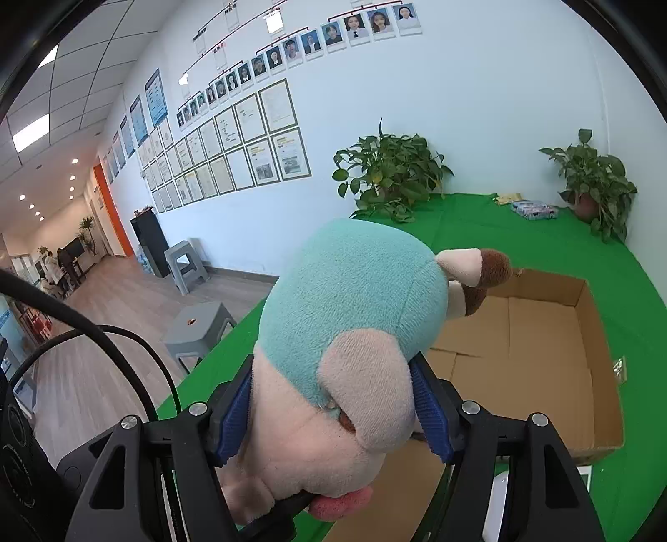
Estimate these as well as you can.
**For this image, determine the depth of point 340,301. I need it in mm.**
I'd say 103 mm.

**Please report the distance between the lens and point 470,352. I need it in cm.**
I'd say 41.3 cm.

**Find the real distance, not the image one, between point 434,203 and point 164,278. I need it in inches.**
Looks like 148.9 in.

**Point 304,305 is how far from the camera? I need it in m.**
Roughly 0.105 m.

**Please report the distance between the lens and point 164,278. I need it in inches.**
Looks like 130.0 in.

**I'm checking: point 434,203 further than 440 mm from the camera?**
Yes.

